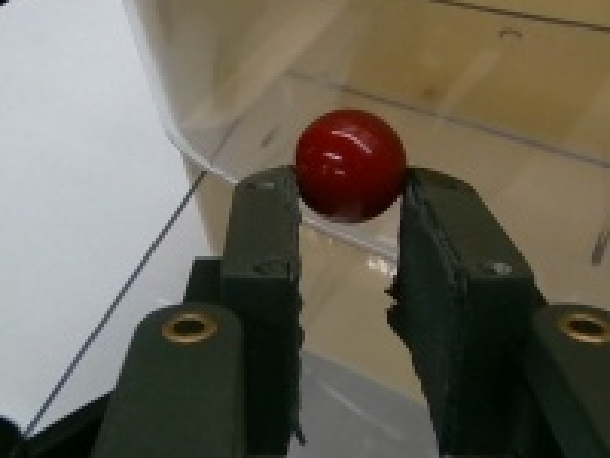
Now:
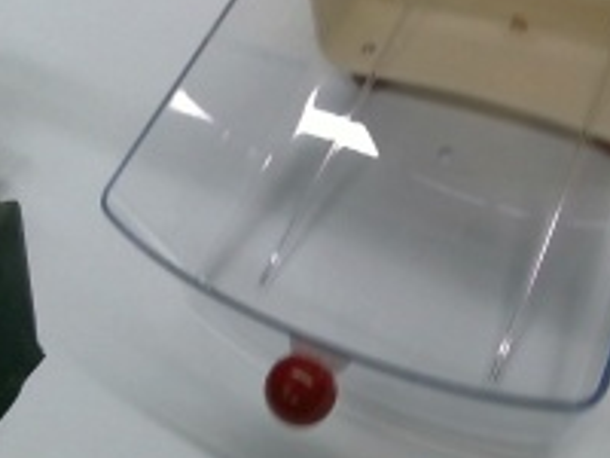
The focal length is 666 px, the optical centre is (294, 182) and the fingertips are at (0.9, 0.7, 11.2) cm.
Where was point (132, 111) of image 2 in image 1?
[26, 337]
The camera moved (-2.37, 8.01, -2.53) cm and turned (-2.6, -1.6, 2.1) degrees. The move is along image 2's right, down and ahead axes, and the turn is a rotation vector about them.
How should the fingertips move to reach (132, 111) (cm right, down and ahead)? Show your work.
In image 1: (26, 337)
Lens distortion: small
Without the rotation = (26, 337) rotated by (2.6, 1.6, -2.1) degrees = (55, 313)
Disparity in y = 313 - 111 = 202 px
Pixels from centre = 313 - 182 = 131 px
Depth = (focal length × move down - pixels from centre × move ahead) / disparity = (666 × 8.01 - 131 × (-2.53)) / 202 = (5334.66 - (-331.43)) / 202 = 5666.09 / 202 = 28.0 cm
Right of the camera = (x - centre x) × depth / focal length = (132 - 294) × 28.0 / 666 = -6.8 cm
Down from the camera = (y - centre y) × depth / focal length = (111 - 182) × 28.0 / 666 = -3.0 cm
From the fingertips = (right, down, depth) - fingertips = (-6.8, -3.0, 28.0) - (0.9, 0.7, 11.2) = (-7.7, -3.7, 16.8) cm
Is that point where the fingertips would close? no
